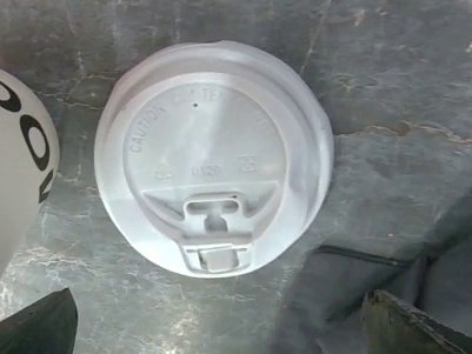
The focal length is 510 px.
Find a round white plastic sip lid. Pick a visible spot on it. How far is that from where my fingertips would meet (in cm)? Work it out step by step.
Where the fingertips would meet: pixel (218, 301), depth: about 15.0 cm
Round white plastic sip lid: pixel (213, 142), depth: about 17.7 cm
Forward = object depth - fingertip depth = 17.7 - 15.0 = 2.7 cm
Right of the fingertips: about -0.2 cm
Down from the fingertips: about -5.2 cm
Total distance = sqrt(forward^2 + right^2 + down^2) = sqrt(2.7^2 + (-0.2)^2 + (-5.2)^2) = 5.9 cm
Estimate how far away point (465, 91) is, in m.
0.177
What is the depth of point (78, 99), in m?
0.189
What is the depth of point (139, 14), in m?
0.172
